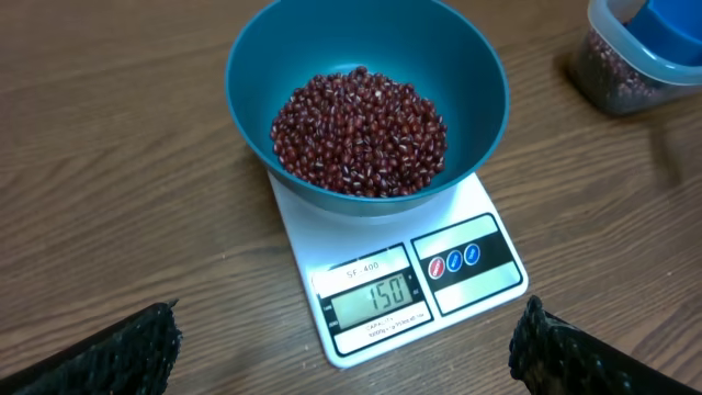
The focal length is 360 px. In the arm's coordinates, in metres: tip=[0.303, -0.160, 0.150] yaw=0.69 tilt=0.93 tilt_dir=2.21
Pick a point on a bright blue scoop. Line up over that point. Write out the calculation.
Bright blue scoop: at (666, 23)
Going straight down, the gripper lands at: (332, 356)
Offset right in the picture ≈ 0.269 m
Offset up in the picture ≈ 0.257 m
Picture right, in the arm's axes = (cos(yaw), sin(yaw)) = (cos(0.69), sin(0.69)) = (0.771, 0.637)
Picture up, in the arm's axes = (-sin(yaw), cos(yaw)) = (-0.637, 0.771)
Move = offset right · picture right + offset up · picture up = 0.269 · (0.771, 0.637) + 0.257 · (-0.637, 0.771) = (0.044, 0.370) m
Goal = tip + move = (0.303, -0.160) + (0.044, 0.370) = (0.347, 0.210) m
Distance to move = √(0.044² + 0.370²) = 0.373 m
Lined up to begin with (within 0.02 m)? 0.373 ≥ 0.02, so no
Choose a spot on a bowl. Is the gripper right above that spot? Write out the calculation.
Bowl: at (410, 38)
Going straight down, the gripper lands at: (332, 356)
Offset right in the picture ≈ 0.048 m
Offset up in the picture ≈ 0.213 m
Picture right, in the arm's axes = (cos(yaw), sin(yaw)) = (cos(0.69), sin(0.69)) = (0.771, 0.637)
Picture up, in the arm's axes = (-sin(yaw), cos(yaw)) = (-0.637, 0.771)
Move = offset right · picture right + offset up · picture up = 0.048 · (0.771, 0.637) + 0.213 · (-0.637, 0.771) = (-0.099, 0.195) m
Goal = tip + move = (0.303, -0.160) + (-0.099, 0.195) = (0.204, 0.035) m
Distance to move = √((-0.099)² + 0.195²) = 0.219 m
Lined up (within 0.02 m)? 0.219 ≥ 0.02, so no
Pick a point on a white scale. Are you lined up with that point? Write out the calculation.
White scale: at (408, 270)
Going straight down, the gripper lands at: (332, 356)
Offset right in the picture ≈ 0.051 m
Offset up in the picture ≈ 0.055 m
Picture right, in the arm's axes = (cos(yaw), sin(yaw)) = (cos(0.69), sin(0.69)) = (0.771, 0.637)
Picture up, in the arm's axes = (-sin(yaw), cos(yaw)) = (-0.637, 0.771)
Move = offset right · picture right + offset up · picture up = 0.051 · (0.771, 0.637) + 0.055 · (-0.637, 0.771) = (0.004, 0.075) m
Goal = tip + move = (0.303, -0.160) + (0.004, 0.075) = (0.307, -0.085) m
Distance to move = √(0.004² + 0.075²) = 0.075 m
Lined up (within 0.02 m)? 0.075 ≥ 0.02, so no
